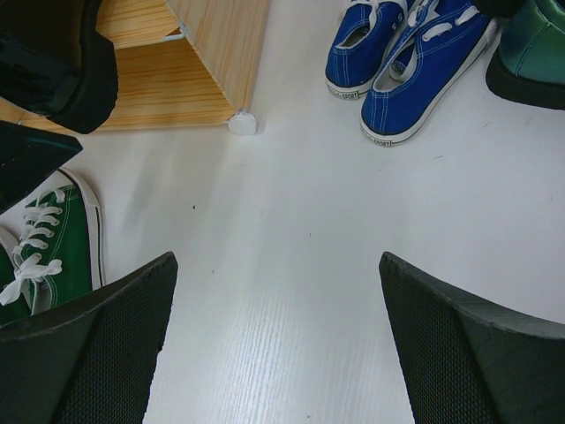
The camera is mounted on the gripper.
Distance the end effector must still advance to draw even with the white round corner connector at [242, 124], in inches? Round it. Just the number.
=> 11
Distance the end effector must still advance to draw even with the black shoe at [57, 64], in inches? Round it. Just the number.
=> 8
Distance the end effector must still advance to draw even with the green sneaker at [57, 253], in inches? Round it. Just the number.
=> 6
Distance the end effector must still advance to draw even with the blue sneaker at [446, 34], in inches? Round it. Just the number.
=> 12
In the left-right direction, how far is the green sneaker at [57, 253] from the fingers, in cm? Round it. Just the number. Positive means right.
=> -26
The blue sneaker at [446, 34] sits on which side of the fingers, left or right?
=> right
